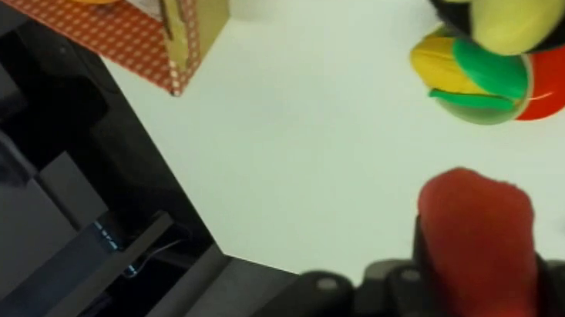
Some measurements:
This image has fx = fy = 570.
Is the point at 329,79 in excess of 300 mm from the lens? Yes.
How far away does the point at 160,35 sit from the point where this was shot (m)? Roughly 0.536 m.
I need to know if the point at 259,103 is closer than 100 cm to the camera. Yes.
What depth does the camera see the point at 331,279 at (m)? Roughly 0.120 m.
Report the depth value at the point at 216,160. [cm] Roughly 74.8 cm.
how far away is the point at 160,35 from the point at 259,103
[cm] Roughly 12.5 cm.
